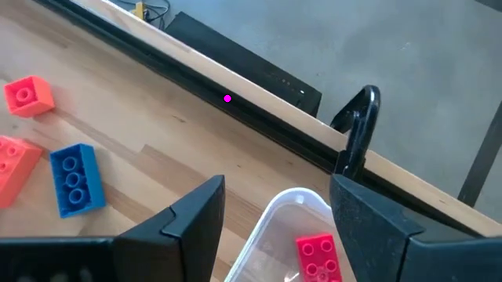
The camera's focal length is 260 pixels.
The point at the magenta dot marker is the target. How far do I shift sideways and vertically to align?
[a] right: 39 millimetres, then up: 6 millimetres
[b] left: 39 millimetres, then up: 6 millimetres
[b] left: 39 millimetres, then up: 6 millimetres
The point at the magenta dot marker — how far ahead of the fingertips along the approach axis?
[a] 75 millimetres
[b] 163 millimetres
[b] 163 millimetres
